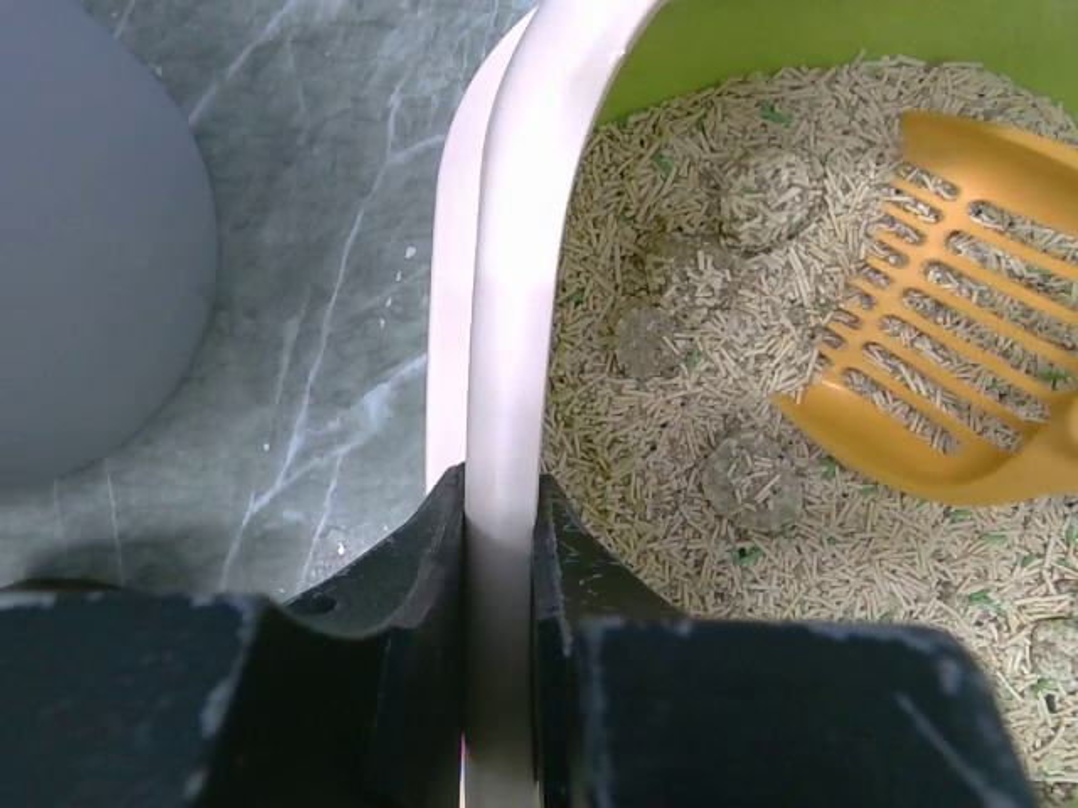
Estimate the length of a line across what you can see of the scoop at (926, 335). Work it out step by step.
Real size ≈ 12.7 cm
Edge pixels: (926, 113), (926, 497)
Apparent size = 497 − 113 = 384 px
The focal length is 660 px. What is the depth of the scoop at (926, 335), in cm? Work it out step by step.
Distance = focal length × real size ÷ apparent size = 660 × 12.7 ÷ 384 = 21.8 cm
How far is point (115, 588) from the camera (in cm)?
26.3
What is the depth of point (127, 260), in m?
0.21
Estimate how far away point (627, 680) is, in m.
0.03
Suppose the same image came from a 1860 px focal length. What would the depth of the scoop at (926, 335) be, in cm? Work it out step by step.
Distance = focal length × real size ÷ apparent size = 1860 × 12.7 ÷ 384 = 61.5 cm
